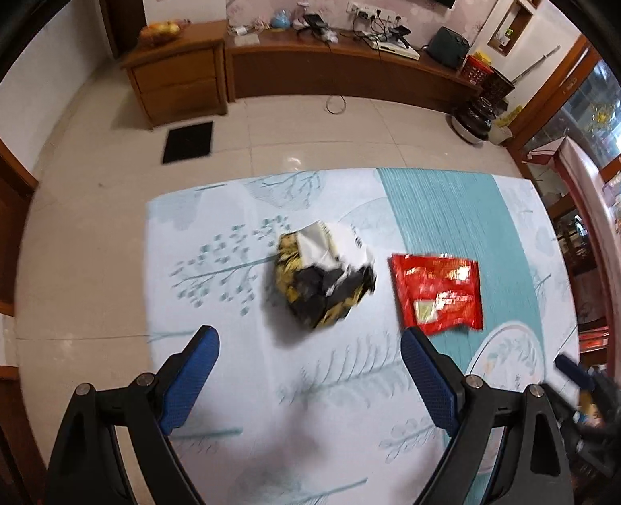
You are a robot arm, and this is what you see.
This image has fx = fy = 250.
Operator: Find any table and give the pixel. Answer "null" if you can't see it.
Robot: column 211, row 240
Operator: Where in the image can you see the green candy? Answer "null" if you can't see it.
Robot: null
Operator: Looking at this photo, what's the depth of the crumpled wrapper at column 322, row 280 (m)? Use a full sentence. Answer "null" if you can't see it.
Robot: The distance from the camera to the crumpled wrapper at column 322, row 280 is 0.156 meters.
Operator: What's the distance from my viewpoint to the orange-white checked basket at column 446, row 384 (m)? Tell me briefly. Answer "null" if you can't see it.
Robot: null
Operator: What's the depth to the red packet at column 437, row 294 (m)? Use a full sentence. Answer "null" if you can't see it.
Robot: The z-distance from the camera to the red packet at column 437, row 294 is 0.207 meters.
